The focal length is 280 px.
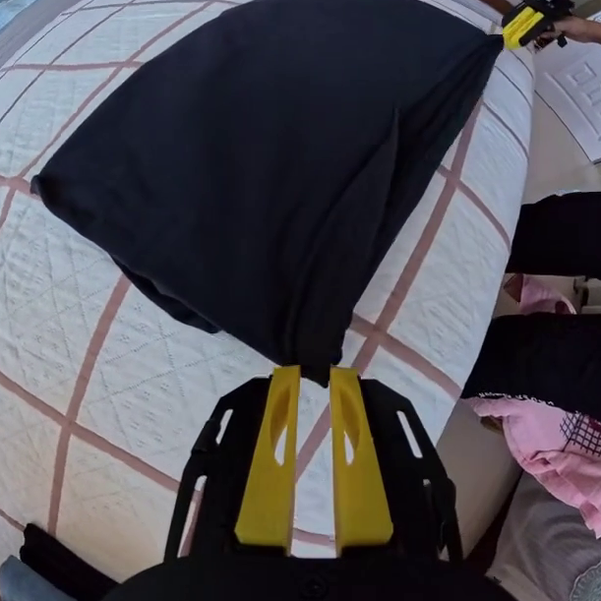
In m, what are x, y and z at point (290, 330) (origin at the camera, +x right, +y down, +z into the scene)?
(-0.006, 0.019, 0.170)

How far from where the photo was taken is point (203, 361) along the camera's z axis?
6.72 inches

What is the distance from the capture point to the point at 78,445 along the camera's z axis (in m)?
0.151

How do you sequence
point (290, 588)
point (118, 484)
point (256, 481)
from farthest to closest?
point (118, 484), point (256, 481), point (290, 588)

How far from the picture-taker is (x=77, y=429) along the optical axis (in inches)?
6.02

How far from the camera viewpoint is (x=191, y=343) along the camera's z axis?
172 mm

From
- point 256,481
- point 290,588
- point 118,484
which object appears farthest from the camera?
point 118,484

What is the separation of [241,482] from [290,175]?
187mm

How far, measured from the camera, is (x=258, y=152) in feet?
0.613

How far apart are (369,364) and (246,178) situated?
0.153m

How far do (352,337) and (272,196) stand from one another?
110 millimetres

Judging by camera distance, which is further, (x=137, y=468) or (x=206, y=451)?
(x=137, y=468)

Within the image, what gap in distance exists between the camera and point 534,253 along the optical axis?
397 mm

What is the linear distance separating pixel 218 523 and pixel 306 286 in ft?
0.471

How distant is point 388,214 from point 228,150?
0.121 metres

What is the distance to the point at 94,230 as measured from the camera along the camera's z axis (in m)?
0.158

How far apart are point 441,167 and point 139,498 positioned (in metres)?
0.376

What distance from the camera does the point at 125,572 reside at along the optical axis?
0.132 metres

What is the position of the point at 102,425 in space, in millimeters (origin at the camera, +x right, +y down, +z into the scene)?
(-148, 82, 156)

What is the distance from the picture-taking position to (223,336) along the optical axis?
17.4 cm

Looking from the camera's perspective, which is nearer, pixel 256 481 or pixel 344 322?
pixel 256 481

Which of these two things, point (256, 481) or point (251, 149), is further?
point (251, 149)

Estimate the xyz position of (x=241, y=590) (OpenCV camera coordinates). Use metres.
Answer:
(-0.012, 0.054, 0.032)
